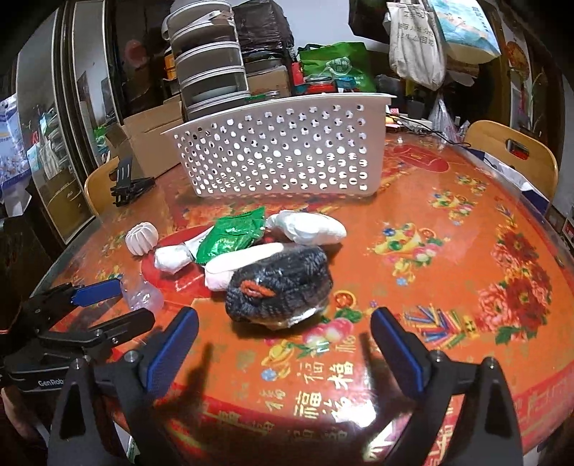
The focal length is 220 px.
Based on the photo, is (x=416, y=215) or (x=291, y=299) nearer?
(x=291, y=299)

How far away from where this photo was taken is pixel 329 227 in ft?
0.558

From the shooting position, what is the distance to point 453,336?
0.108 meters

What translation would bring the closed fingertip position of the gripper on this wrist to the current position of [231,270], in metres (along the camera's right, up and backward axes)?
(-0.041, 0.019, -0.030)

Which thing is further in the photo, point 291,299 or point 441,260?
point 441,260

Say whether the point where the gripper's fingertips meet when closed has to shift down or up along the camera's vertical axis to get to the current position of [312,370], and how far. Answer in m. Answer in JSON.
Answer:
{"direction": "down", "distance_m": 0.038}

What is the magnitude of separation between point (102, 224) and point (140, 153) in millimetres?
218

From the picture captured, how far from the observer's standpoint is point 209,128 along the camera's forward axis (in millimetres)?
225

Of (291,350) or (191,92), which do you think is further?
(191,92)

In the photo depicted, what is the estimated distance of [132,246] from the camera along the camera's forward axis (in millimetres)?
221

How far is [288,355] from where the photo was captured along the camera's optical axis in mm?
128

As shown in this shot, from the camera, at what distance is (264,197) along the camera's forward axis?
0.984ft

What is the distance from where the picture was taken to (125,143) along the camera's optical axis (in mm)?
426

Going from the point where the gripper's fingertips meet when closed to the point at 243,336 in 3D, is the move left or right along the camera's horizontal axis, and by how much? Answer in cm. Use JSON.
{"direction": "left", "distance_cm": 3.0}

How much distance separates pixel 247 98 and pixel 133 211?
41.2 cm

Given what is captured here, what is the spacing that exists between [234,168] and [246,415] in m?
0.258

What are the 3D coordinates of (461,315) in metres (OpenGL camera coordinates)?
(0.129, -0.051, -0.117)

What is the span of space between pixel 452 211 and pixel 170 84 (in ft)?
4.870

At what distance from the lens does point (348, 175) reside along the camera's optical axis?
231 mm

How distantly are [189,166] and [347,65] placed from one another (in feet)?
3.542

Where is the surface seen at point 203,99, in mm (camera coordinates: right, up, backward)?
(-284, 509, -604)

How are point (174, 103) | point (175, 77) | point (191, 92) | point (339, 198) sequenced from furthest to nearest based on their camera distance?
point (175, 77) → point (191, 92) → point (174, 103) → point (339, 198)

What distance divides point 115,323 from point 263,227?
0.156m

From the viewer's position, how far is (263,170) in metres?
0.254

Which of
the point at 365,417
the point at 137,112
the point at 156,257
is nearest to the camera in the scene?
the point at 365,417

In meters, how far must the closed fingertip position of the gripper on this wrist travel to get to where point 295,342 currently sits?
0.027

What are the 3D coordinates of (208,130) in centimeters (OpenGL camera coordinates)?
(-9.1, 14.0, -22.8)
